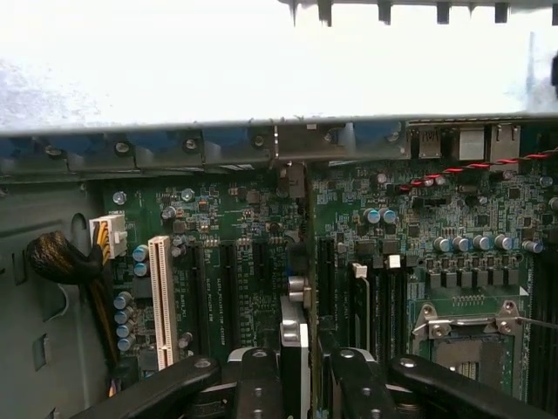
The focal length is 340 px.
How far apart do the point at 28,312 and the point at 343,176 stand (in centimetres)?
17.8

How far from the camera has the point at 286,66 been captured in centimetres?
6.2

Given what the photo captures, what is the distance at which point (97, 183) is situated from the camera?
209 mm

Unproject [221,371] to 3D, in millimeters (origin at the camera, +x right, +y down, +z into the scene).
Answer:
(-16, 46, 100)

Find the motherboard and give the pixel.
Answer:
(236, 263)

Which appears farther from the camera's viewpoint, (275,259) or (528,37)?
(275,259)

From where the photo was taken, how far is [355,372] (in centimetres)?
9.4

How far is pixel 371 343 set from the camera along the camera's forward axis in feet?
0.733

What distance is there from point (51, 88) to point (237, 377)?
8.3 cm

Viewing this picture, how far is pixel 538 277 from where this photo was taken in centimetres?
22.6

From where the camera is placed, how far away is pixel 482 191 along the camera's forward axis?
0.219 m

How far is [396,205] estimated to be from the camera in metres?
0.218

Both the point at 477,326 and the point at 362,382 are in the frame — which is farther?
the point at 477,326

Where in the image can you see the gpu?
(294, 335)

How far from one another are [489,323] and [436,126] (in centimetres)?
13.6

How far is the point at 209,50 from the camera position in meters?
0.061

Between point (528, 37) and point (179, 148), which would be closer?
point (528, 37)

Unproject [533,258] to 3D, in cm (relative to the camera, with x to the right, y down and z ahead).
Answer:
(16.9, 3.0, 22.5)

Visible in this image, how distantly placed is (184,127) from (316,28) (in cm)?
3.0
